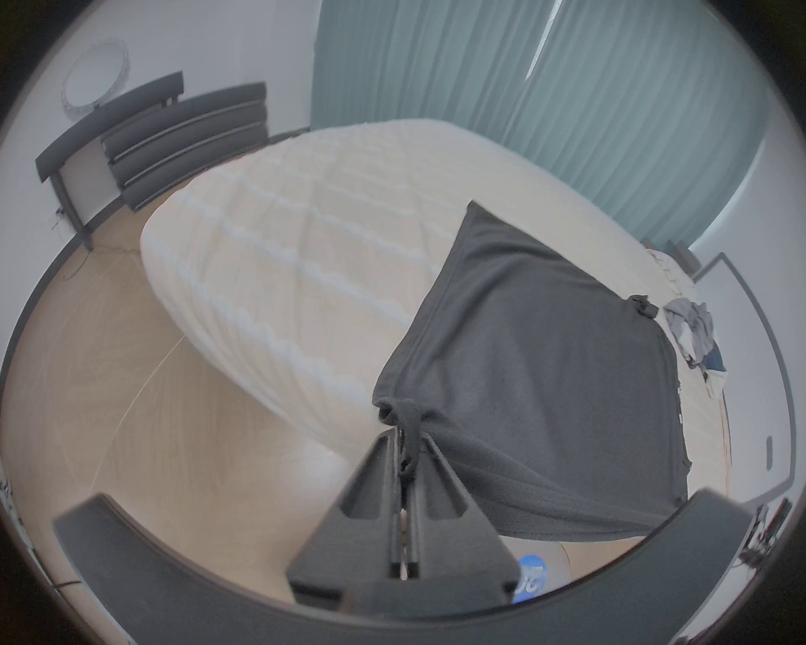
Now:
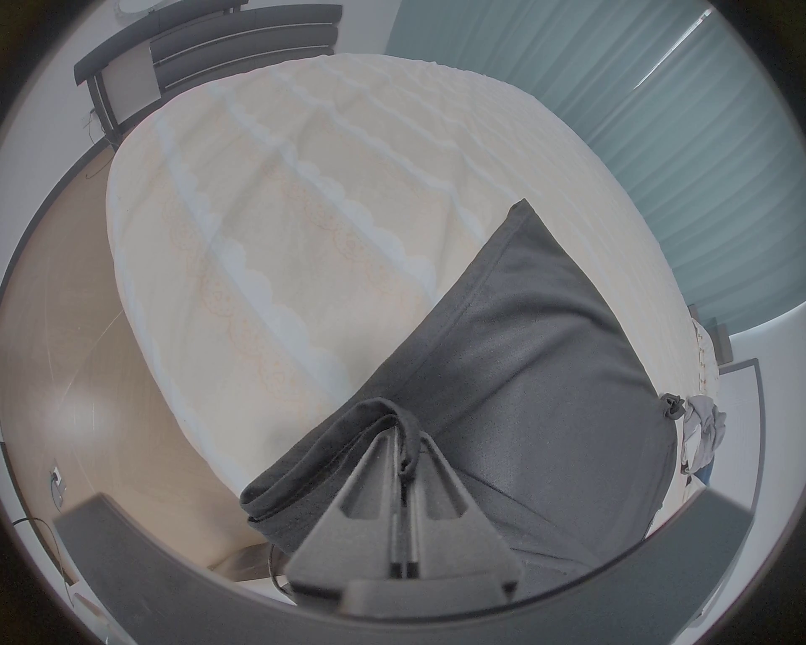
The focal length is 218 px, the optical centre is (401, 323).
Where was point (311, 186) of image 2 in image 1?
[339, 227]
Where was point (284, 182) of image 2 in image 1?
[322, 227]
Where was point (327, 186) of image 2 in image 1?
[349, 225]
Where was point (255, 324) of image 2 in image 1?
[341, 296]
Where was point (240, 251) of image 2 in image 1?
[315, 264]
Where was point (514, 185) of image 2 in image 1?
[451, 199]
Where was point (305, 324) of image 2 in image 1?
[369, 290]
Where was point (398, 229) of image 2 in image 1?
[397, 239]
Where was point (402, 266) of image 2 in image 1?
[407, 255]
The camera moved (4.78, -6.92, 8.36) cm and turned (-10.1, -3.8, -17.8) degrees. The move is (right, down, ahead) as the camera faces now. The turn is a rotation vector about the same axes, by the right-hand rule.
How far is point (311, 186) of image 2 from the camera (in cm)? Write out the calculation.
In image 1: (339, 227)
Lens distortion: too large to triangulate
Estimated depth: about 12.6 cm
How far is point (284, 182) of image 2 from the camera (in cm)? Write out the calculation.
In image 1: (322, 227)
Lens distortion: too large to triangulate
Estimated depth: about 12.0 cm
